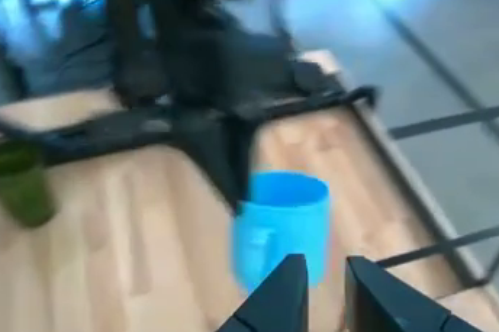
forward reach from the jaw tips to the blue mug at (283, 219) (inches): 9.7
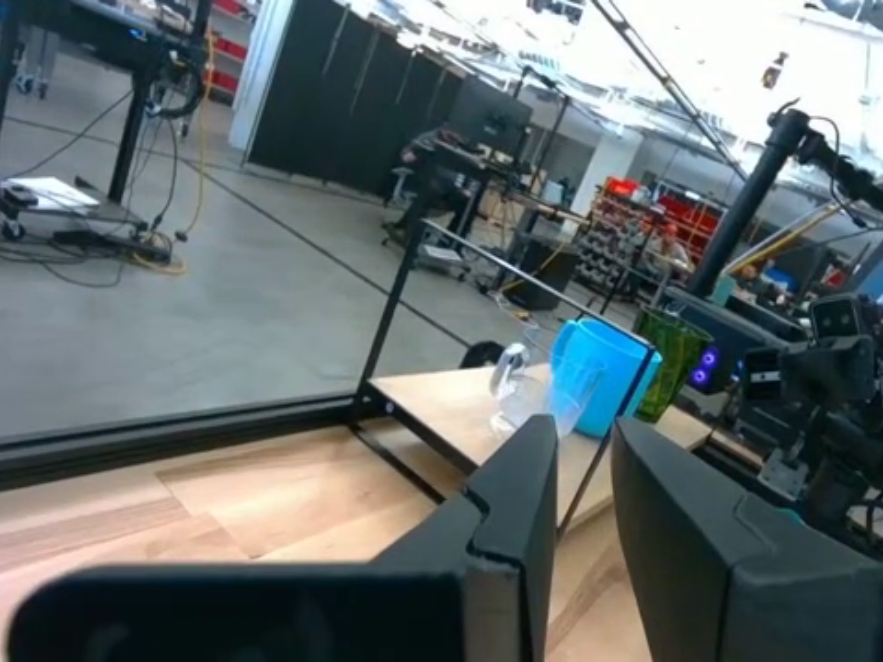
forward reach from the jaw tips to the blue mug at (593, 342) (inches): 16.5
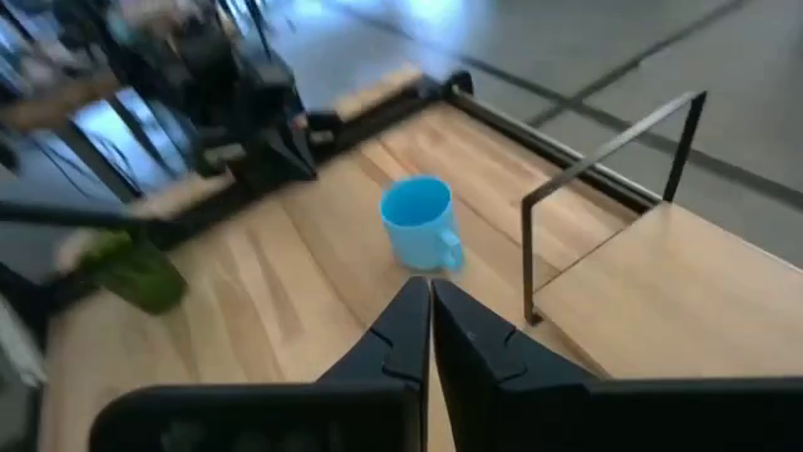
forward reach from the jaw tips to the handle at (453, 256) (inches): 13.0
